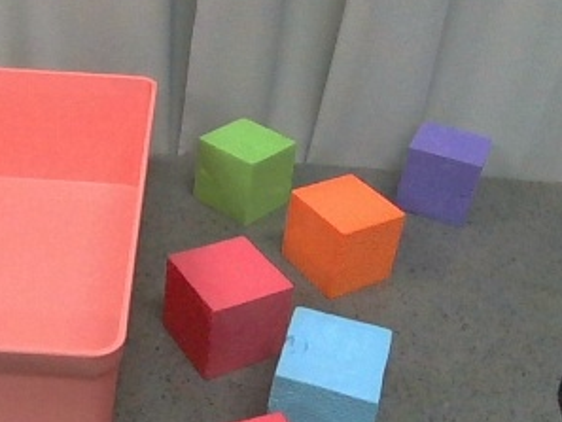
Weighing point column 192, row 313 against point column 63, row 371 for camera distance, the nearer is point column 63, row 371.
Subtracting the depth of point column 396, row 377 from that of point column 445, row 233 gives 16 centimeters.
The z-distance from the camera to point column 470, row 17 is 69 centimeters.
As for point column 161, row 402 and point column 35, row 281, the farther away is point column 35, row 281.
